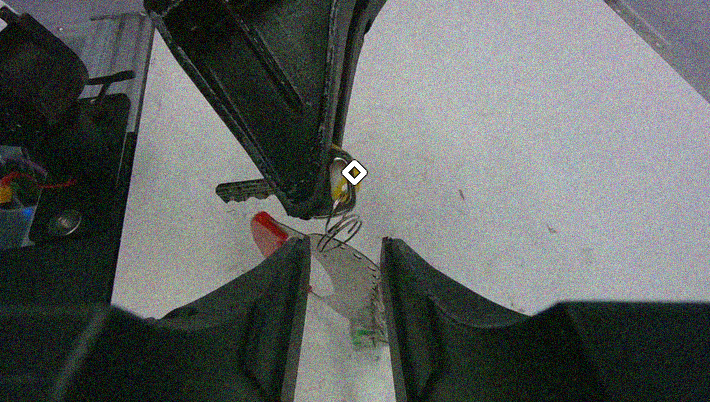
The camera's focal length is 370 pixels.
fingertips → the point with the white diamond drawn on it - 35 mm
